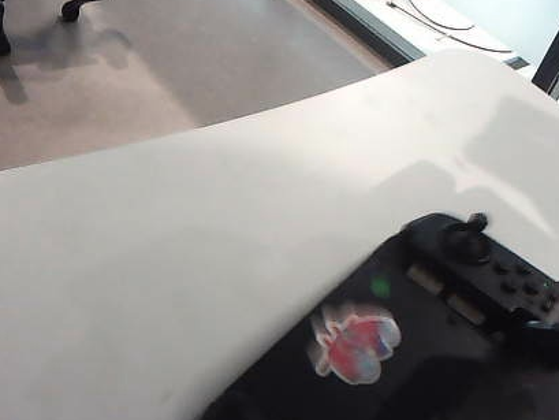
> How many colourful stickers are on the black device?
One sticker
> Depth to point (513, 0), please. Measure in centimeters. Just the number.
155.8
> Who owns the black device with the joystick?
I can't tell from the photo who owns it.
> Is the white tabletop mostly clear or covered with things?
The white tabletop is mostly clear.
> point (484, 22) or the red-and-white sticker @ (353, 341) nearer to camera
red-and-white sticker @ (353, 341)
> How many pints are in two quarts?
Four pints
